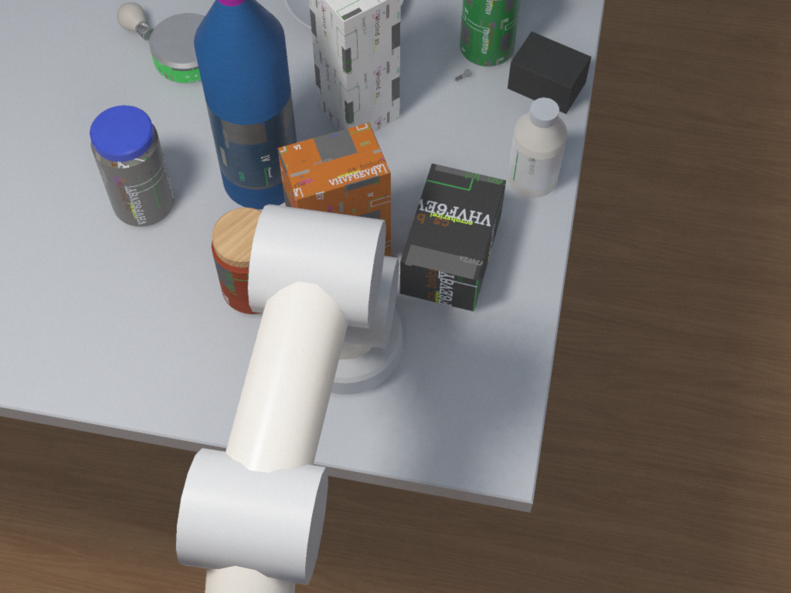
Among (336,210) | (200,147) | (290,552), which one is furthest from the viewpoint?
(200,147)

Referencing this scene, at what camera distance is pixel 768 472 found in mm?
2043

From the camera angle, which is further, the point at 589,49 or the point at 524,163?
the point at 589,49

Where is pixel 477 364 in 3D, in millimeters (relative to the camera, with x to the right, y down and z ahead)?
(85, 70, 1277)

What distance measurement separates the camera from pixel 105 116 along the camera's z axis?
1.261 meters

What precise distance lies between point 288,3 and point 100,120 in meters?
0.336

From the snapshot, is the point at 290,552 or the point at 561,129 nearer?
the point at 290,552

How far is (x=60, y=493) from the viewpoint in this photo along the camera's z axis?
2.021m

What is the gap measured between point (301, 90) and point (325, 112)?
0.048 metres

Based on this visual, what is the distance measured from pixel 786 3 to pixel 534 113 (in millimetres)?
1489

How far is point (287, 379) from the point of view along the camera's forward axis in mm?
930

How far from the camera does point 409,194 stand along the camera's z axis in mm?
1380

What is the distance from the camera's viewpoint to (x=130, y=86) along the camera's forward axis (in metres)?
1.454

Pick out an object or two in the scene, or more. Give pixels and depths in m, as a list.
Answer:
- bulb (134,19): 1.469 m
- jar (132,165): 1.255 m

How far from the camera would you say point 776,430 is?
2.080 metres

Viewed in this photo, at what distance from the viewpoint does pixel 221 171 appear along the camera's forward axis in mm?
1347

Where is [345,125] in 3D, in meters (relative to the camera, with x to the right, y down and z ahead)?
(-0.056, -0.193, 1.390)

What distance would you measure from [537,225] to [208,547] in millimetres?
611
